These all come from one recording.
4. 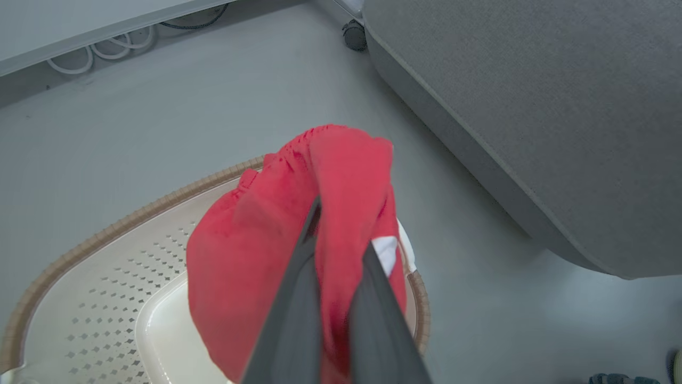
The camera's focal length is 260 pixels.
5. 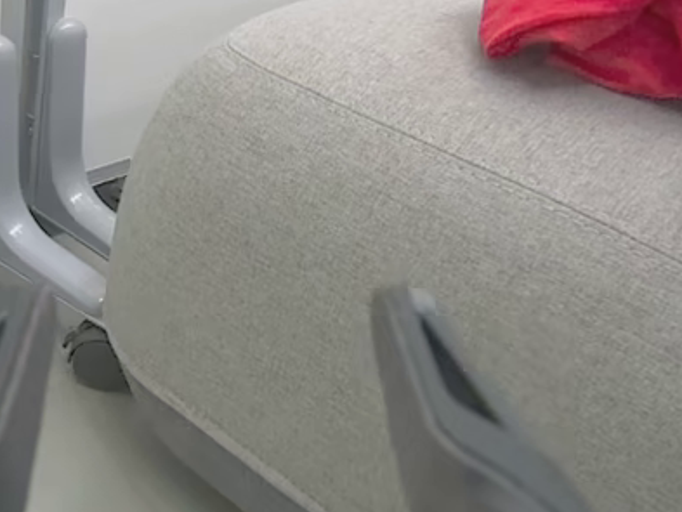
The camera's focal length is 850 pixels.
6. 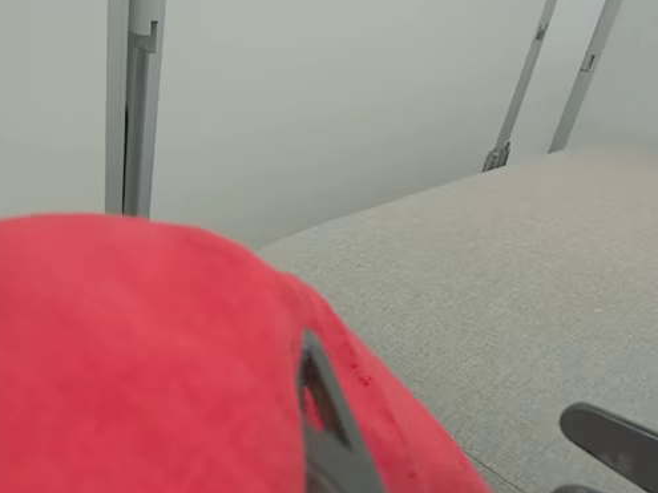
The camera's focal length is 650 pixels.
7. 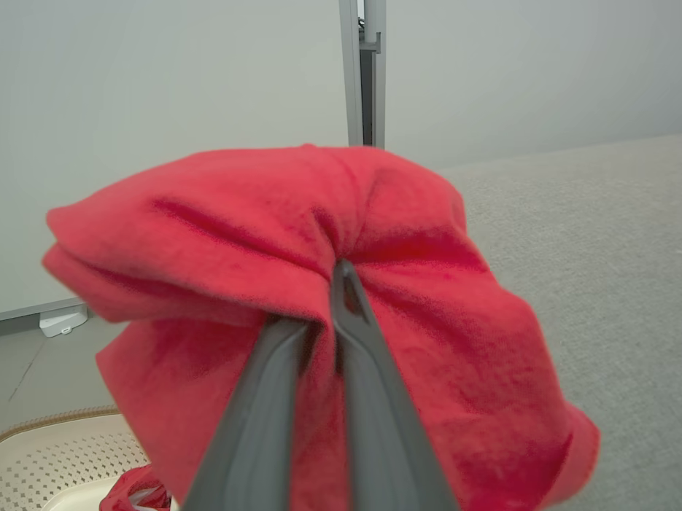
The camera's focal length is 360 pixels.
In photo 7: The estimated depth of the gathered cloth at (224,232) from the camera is 0.076 m.
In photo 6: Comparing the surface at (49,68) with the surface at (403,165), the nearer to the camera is the surface at (49,68).
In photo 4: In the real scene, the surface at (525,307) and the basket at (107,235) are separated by 0.542 m, point to point.
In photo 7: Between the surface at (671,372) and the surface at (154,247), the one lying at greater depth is the surface at (671,372).
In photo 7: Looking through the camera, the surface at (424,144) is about 0.750 m away.
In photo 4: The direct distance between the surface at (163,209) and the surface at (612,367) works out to 0.662 m.
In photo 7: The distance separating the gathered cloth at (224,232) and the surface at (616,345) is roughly 0.262 m.
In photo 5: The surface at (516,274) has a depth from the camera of 0.378 m.
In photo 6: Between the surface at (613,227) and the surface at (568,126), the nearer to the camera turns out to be the surface at (613,227).
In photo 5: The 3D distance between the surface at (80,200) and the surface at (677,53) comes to 0.536 m.
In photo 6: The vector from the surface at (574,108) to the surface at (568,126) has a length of 0.044 m.
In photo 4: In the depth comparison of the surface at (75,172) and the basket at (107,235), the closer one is the basket at (107,235).
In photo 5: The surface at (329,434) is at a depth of 0.453 m.
